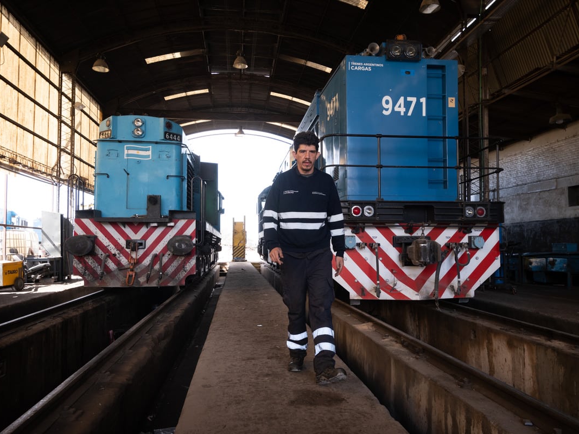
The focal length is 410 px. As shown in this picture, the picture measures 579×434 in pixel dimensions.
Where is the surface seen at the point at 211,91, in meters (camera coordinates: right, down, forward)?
(-4.06, -6.57, 21.85)

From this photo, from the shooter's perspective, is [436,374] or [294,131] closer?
[436,374]

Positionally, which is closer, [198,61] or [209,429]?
[209,429]

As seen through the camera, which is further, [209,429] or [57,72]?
[57,72]

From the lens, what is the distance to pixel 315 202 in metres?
3.04

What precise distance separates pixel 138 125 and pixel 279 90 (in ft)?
46.6

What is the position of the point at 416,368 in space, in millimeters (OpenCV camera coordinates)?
(909, 1084, 2929)

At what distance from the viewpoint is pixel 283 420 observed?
2221 millimetres

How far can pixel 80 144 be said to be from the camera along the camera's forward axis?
18425mm

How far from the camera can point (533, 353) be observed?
3.61 meters

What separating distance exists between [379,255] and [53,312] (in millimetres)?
4206

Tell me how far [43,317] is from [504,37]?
35.3 ft

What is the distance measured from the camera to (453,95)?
5634 millimetres

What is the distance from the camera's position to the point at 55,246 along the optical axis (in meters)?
11.9

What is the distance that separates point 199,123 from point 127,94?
247 inches

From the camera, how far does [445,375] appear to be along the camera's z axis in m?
2.85

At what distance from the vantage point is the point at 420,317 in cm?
548

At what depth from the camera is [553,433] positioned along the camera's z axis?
6.72 feet

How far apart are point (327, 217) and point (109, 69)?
657 inches

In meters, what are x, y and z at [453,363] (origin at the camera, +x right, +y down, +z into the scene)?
(1.20, 1.07, 2.99)

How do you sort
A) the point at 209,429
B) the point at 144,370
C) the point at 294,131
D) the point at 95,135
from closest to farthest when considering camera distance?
the point at 209,429, the point at 144,370, the point at 95,135, the point at 294,131

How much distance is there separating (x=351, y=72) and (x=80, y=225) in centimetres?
471

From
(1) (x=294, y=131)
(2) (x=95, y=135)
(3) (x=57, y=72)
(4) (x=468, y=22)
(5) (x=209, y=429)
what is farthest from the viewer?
(1) (x=294, y=131)
